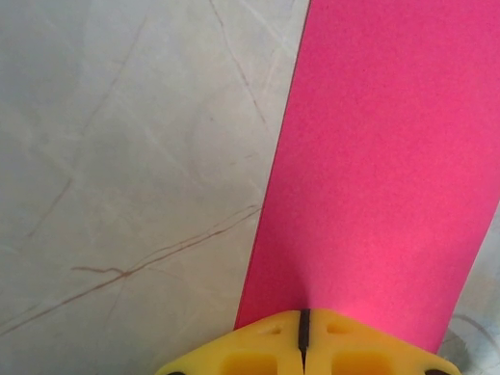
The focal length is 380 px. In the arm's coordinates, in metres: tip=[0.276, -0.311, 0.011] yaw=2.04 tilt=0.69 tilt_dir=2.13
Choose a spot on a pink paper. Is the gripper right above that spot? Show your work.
Pink paper: at (428, 50)
Where the gripper would land: (299, 326)
Offset right in the picture ≈ 0.039 m
Offset up in the picture ≈ 0.063 m
Picture right, in the arm's axes = (cos(yaw), sin(yaw)) = (cos(2.04), sin(2.04)) = (-0.452, 0.892)
Picture up, in the arm's axes = (-sin(yaw), cos(yaw)) = (-0.892, -0.452)
Move = offset right × picture right + offset up × picture up = 0.039 × (-0.452, 0.892) + 0.063 × (-0.892, -0.452) = (-0.074, 0.006) m
New position = tip + move = (0.276, -0.311) + (-0.074, 0.006) = (0.202, -0.305) m
Length of the move = √((-0.074)² + 0.006²) = 0.074 m
Lined up (within 0.02 m)? 0.074 ≥ 0.02, so no
